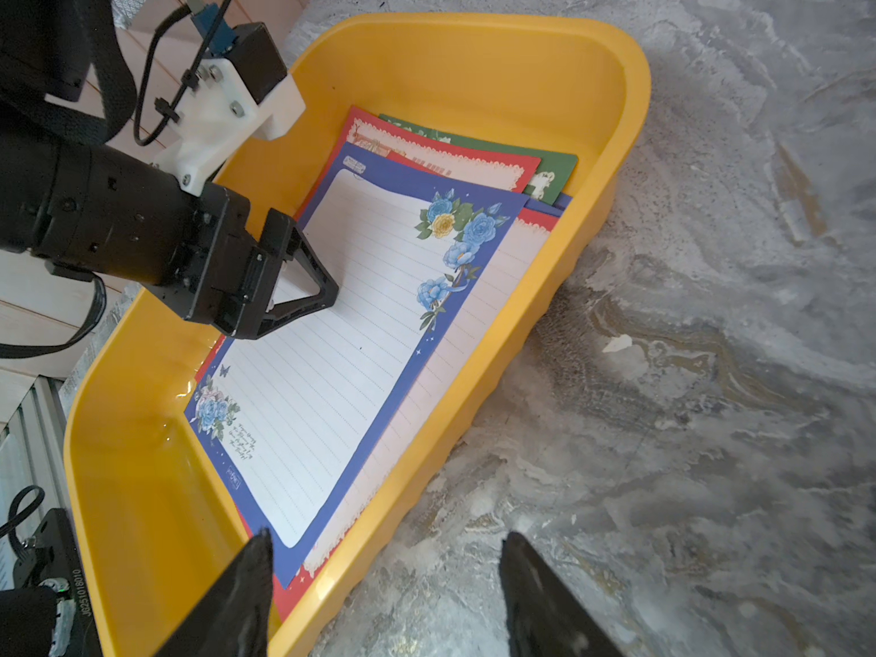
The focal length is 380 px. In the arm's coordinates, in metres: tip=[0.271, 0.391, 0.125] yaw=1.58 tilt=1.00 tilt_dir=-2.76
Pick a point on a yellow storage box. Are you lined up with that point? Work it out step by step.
Yellow storage box: at (537, 82)
Where the gripper would land, going straight down: (502, 544)
Offset right in the picture: about 0.055 m
Offset up in the picture: about 0.206 m
Picture right, in the arm's axes = (cos(yaw), sin(yaw)) = (cos(1.58), sin(1.58)) = (-0.009, 1.000)
Picture up, in the arm's axes = (-sin(yaw), cos(yaw)) = (-1.000, -0.009)
Move = offset right * picture right + offset up * picture up = 0.055 * (-0.009, 1.000) + 0.206 * (-1.000, -0.009) = (-0.206, 0.053) m
New position = tip + move = (0.271, 0.391) + (-0.206, 0.053) = (0.065, 0.444) m
Distance to move = sqrt((-0.206)^2 + 0.053^2) = 0.213 m
Lined up (within 0.02 m)? 0.213 >= 0.02, so no
